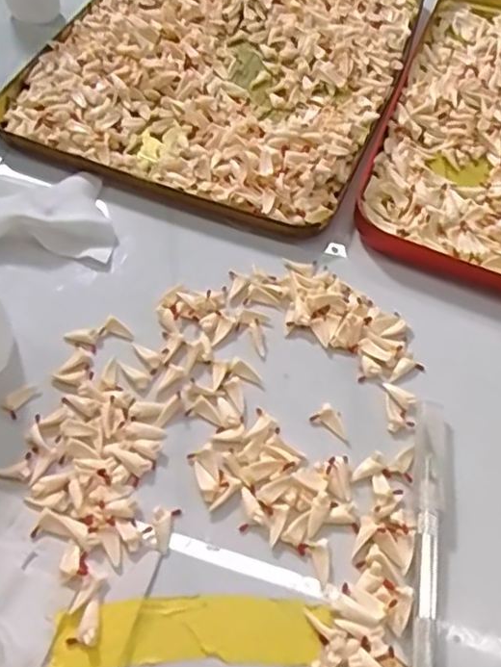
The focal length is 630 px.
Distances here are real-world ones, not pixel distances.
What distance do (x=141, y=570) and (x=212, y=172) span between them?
19.3 centimetres

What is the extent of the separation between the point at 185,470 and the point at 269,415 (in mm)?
41

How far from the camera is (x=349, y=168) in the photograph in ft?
1.084

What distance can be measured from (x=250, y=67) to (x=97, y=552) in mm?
292

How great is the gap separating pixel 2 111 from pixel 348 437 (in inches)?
10.09

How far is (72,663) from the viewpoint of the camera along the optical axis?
219 millimetres

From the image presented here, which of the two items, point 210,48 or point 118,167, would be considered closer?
point 118,167

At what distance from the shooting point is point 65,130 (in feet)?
1.083

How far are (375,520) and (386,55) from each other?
0.904 feet

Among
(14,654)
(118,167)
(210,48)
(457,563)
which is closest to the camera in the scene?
(14,654)

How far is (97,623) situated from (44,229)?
0.584ft

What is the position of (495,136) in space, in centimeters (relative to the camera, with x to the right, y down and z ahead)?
(13.8, -11.1, 35.1)

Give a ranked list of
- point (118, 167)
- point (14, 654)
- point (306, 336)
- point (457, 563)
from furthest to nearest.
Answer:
point (118, 167) → point (306, 336) → point (457, 563) → point (14, 654)

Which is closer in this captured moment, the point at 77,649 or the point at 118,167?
the point at 77,649

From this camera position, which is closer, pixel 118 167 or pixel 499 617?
pixel 499 617

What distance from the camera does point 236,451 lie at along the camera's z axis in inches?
10.10

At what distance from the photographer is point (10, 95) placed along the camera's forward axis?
348mm

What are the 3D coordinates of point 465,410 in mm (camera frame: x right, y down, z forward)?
(91, 32, 275)

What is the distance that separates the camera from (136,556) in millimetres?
237

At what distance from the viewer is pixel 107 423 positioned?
260 mm

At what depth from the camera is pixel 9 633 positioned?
0.219m

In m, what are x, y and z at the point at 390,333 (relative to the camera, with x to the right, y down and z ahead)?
(0.063, 0.000, 0.287)

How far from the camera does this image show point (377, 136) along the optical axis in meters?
0.342
